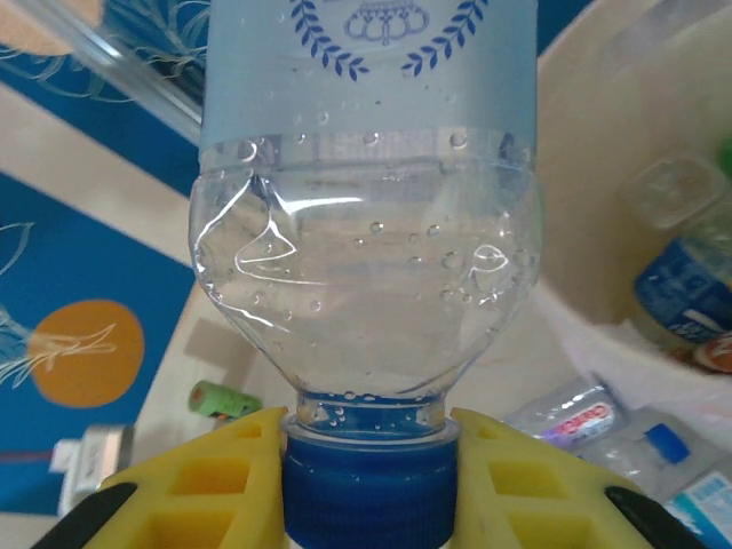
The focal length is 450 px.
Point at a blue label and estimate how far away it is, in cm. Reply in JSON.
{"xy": [677, 288], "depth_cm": 29.0}
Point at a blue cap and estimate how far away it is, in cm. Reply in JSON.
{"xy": [661, 437], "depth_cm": 36.8}
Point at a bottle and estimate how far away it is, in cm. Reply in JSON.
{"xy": [367, 205], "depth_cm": 6.6}
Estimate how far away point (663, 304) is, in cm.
29.8
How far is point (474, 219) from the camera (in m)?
0.068
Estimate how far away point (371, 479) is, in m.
0.068
